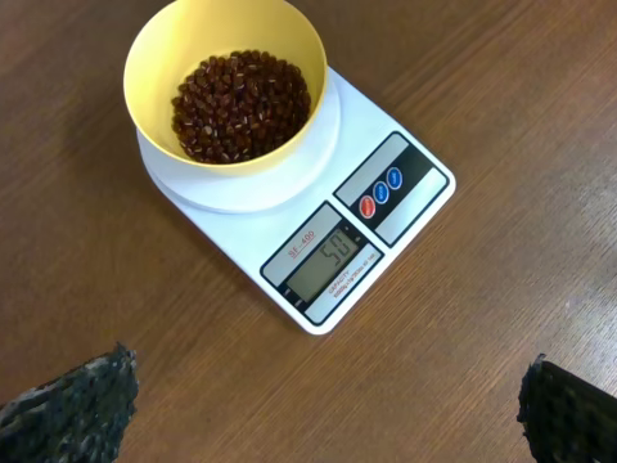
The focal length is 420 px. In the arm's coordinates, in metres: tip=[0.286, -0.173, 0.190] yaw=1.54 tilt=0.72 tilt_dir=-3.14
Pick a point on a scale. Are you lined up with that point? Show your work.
Scale: at (312, 223)
Where the gripper would land if lowered straight down: (340, 357)
Error right in the image ≈ -0.019 m
Error up in the image ≈ 0.089 m
Image right, in the arm's axes = (cos(yaw), sin(yaw)) = (cos(1.54), sin(1.54)) = (0.031, 1.000)
Image up, in the arm's axes = (-sin(yaw), cos(yaw)) = (-1.000, 0.031)
Move = error right × image right + error up × image up = -0.019 × (0.031, 1.000) + 0.089 × (-1.000, 0.031) = (-0.090, -0.016) m
Target = tip + move = (0.286, -0.173) + (-0.090, -0.016) = (0.196, -0.189) m
Distance to move = √((-0.090)² + (-0.016)²) = 0.091 m
Lined up (within 0.02 m)? 0.091 ≥ 0.02, so no
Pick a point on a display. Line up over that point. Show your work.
Display: at (336, 251)
Where the gripper would land if lowered straight down: (340, 357)
Error right in the image ≈ -0.003 m
Error up in the image ≈ 0.070 m
Image right, in the arm's axes = (cos(yaw), sin(yaw)) = (cos(1.54), sin(1.54)) = (0.031, 1.000)
Image up, in the arm's axes = (-sin(yaw), cos(yaw)) = (-1.000, 0.031)
Move = error right × image right + error up × image up = -0.003 × (0.031, 1.000) + 0.070 × (-1.000, 0.031) = (-0.070, -0.001) m
Target = tip + move = (0.286, -0.173) + (-0.070, -0.001) = (0.216, -0.174) m
Distance to move = √((-0.070)² + (-0.001)²) = 0.070 m
Lined up before the move (within 0.02 m)? 0.070 ≥ 0.02, so no
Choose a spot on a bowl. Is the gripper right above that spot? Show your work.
Bowl: at (198, 30)
Where the gripper would land if lowered straight down: (340, 357)
Error right in the image ≈ -0.093 m
Error up in the image ≈ 0.207 m
Image right, in the arm's axes = (cos(yaw), sin(yaw)) = (cos(1.54), sin(1.54)) = (0.031, 1.000)
Image up, in the arm's axes = (-sin(yaw), cos(yaw)) = (-1.000, 0.031)
Move = error right × image right + error up × image up = -0.093 × (0.031, 1.000) + 0.207 × (-1.000, 0.031) = (-0.210, -0.087) m
Target = tip + move = (0.286, -0.173) + (-0.210, -0.087) = (0.076, -0.260) m
Distance to move = √((-0.210)² + (-0.087)²) = 0.227 m
Lined up (within 0.02 m)? 0.227 ≥ 0.02, so no
